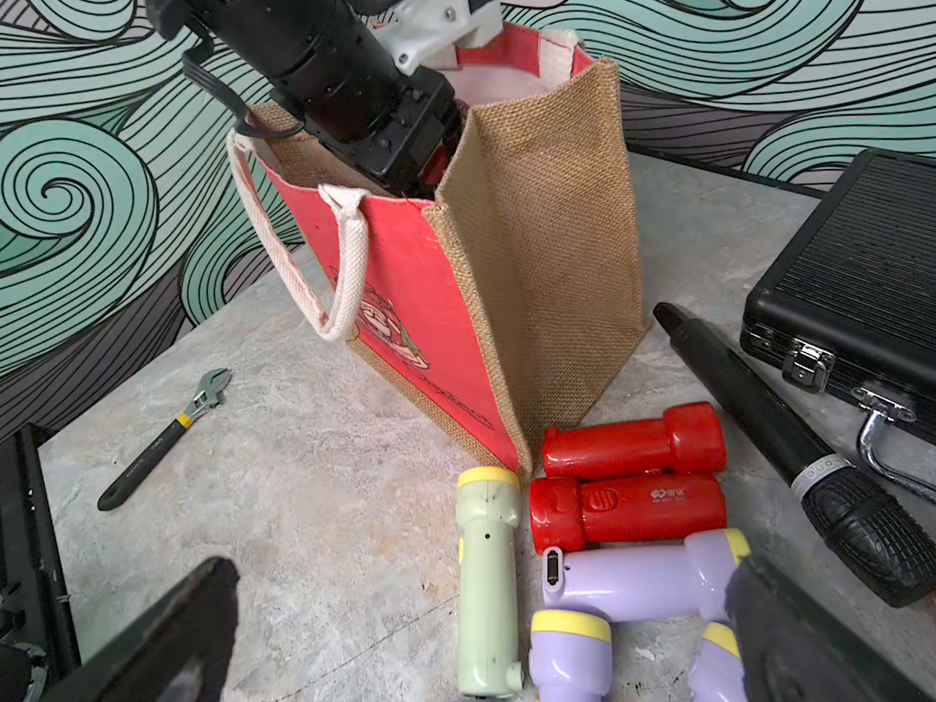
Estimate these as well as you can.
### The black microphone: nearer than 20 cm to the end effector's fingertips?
No.

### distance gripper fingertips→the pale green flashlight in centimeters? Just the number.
24.9

